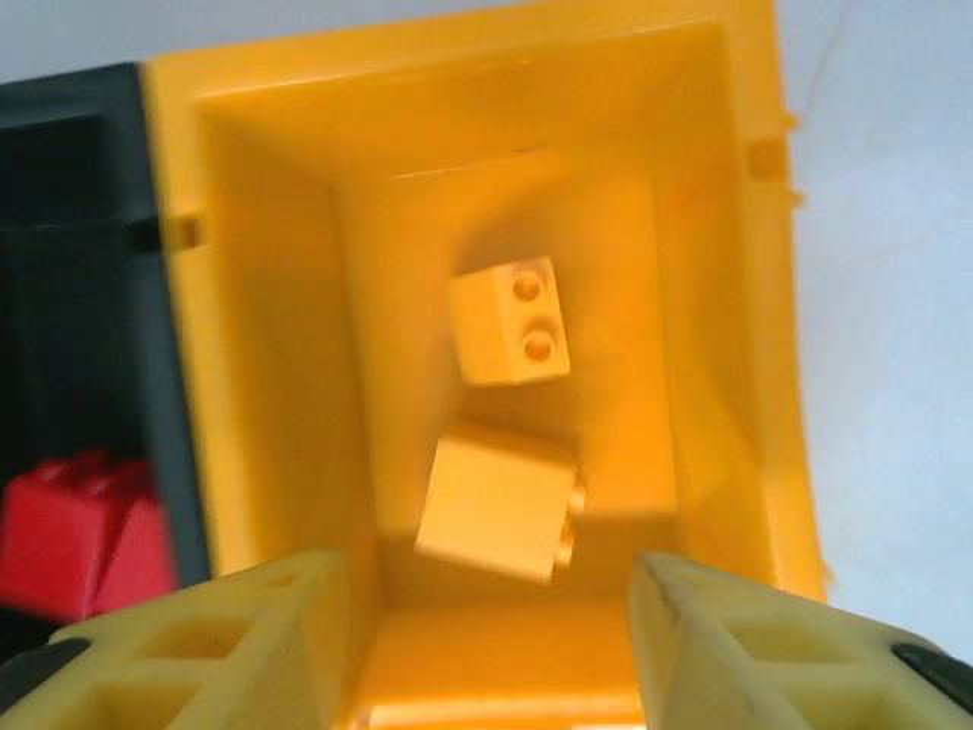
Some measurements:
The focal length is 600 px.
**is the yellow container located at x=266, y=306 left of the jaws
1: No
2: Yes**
2

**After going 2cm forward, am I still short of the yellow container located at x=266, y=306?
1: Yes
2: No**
1

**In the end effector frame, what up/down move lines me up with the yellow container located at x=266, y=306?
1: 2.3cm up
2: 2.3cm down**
1

